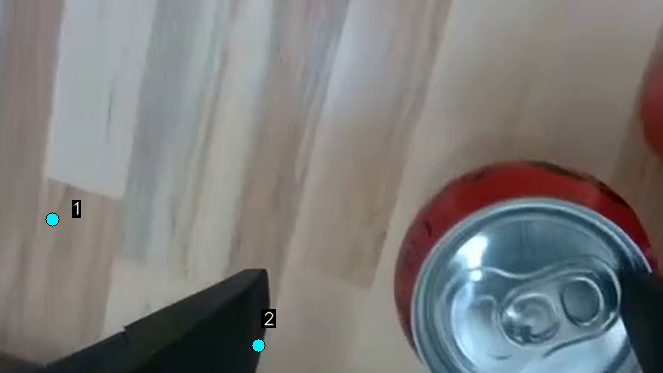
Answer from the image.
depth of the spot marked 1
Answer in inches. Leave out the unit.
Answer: 11
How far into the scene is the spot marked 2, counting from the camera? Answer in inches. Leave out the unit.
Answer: 4
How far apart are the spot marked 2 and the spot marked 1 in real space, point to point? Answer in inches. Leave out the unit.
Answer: 9
